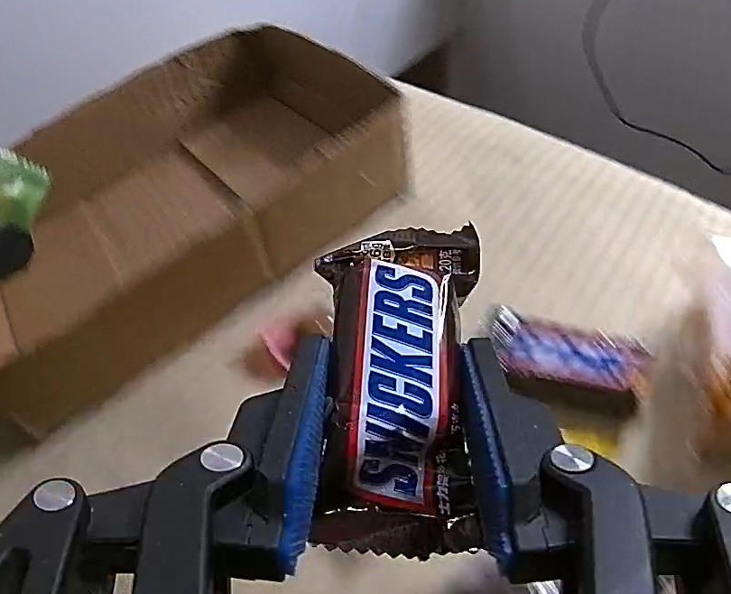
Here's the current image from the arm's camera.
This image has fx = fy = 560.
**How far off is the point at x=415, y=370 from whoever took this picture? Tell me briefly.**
Estimated at 4.3in.

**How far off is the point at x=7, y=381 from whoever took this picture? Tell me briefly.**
Estimated at 7.8in.

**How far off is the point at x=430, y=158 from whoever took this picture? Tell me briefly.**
Estimated at 13.1in.

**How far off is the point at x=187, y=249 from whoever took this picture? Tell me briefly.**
Estimated at 8.7in.

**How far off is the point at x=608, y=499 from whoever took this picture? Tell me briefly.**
Estimated at 2.7in.

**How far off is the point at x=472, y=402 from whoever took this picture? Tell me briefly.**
Estimated at 3.8in.

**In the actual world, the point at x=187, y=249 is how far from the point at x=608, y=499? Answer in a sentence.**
It's about 7.6in.

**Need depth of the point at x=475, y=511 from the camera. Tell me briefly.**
Roughly 3.8in.

